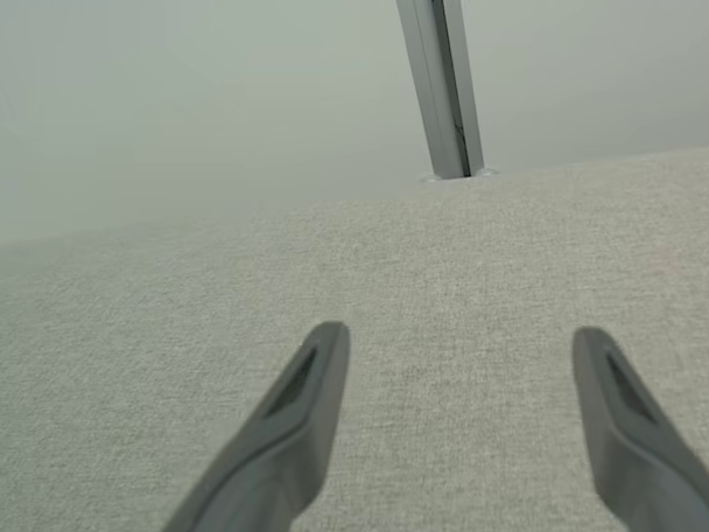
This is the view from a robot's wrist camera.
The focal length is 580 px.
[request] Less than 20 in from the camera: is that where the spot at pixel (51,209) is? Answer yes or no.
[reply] No.
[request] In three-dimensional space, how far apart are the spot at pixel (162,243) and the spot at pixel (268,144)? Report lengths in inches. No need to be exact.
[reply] About 14 in.
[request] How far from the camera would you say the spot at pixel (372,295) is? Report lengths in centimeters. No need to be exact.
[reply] About 28 cm.
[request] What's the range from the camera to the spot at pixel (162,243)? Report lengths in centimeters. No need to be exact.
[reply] About 42 cm.
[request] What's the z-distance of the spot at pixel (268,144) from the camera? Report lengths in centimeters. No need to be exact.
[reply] About 74 cm.
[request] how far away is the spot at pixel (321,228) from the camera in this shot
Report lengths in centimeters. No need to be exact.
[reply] About 37 cm.
